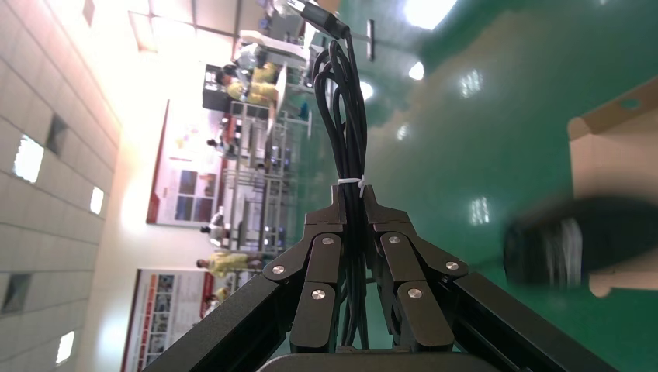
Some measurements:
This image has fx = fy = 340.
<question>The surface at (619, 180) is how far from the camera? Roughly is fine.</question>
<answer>Roughly 0.5 m from the viewpoint.</answer>
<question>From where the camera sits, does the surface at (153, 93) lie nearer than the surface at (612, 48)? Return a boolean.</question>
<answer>false</answer>
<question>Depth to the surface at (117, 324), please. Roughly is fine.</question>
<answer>The camera is 6.3 m from the surface at (117, 324).</answer>
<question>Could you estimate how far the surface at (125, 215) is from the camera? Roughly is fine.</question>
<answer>Depth: 6.6 m.</answer>
